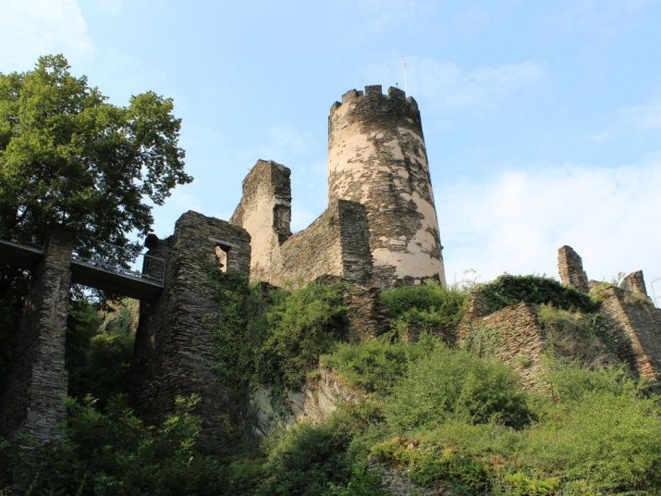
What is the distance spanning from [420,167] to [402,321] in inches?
305

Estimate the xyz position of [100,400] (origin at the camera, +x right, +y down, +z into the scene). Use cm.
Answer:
(-471, 311, 1628)

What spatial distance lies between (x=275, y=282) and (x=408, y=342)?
7080 mm

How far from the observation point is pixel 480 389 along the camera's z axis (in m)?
11.6

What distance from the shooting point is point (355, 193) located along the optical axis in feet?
68.0

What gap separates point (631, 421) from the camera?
926 centimetres

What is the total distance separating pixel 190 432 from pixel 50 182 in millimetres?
5940

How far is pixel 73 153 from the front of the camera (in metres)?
16.3

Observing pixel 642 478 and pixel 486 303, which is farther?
pixel 486 303

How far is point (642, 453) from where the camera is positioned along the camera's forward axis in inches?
346

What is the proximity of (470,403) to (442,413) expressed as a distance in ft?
1.46

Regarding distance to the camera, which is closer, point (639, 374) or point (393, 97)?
point (639, 374)

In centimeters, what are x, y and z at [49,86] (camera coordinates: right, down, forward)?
(-609, -350, 1724)

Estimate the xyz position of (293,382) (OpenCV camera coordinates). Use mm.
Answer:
(-667, 2428, 14313)

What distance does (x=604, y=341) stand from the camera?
1506cm

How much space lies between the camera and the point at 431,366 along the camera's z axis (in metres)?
12.3

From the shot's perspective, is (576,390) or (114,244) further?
(114,244)

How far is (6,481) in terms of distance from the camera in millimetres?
12466

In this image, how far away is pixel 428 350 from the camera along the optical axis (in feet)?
45.4

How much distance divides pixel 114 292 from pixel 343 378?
255 inches

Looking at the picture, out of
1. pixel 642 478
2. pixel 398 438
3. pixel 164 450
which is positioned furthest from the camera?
pixel 164 450

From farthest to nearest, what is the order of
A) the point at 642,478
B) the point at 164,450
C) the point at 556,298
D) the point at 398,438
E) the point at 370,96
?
the point at 370,96
the point at 556,298
the point at 164,450
the point at 398,438
the point at 642,478

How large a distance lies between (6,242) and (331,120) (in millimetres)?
10449
